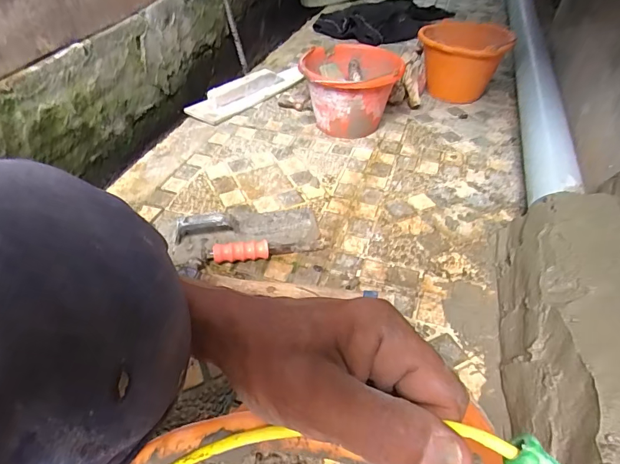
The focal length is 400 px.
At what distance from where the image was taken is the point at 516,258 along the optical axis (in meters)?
0.628

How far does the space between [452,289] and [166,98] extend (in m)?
1.113

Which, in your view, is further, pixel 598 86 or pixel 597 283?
pixel 598 86

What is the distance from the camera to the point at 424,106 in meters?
1.126

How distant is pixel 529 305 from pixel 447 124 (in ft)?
2.172

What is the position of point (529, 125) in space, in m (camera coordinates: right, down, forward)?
(0.510, -0.249, 0.931)

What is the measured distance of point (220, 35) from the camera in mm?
1632

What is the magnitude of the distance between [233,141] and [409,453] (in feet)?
3.023

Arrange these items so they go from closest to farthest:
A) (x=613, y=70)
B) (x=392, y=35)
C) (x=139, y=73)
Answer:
(x=613, y=70)
(x=139, y=73)
(x=392, y=35)

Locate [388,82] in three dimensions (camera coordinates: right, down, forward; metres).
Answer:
(0.169, -0.323, 0.864)

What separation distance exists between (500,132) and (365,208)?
19.17 inches

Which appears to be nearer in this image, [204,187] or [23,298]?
[23,298]

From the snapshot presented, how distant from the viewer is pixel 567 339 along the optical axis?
0.458 metres

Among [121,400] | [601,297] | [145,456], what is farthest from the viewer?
[601,297]

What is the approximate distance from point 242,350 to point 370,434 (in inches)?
2.77

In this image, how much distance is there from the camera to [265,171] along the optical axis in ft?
2.915

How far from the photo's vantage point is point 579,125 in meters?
0.863

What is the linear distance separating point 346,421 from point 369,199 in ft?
2.229

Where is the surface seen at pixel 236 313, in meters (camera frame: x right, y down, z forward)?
(-0.039, 0.043, 0.211)

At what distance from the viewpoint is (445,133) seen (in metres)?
1.019

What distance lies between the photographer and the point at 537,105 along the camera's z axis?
949mm

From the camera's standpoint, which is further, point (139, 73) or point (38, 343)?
point (139, 73)

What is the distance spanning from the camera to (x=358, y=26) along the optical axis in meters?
1.551
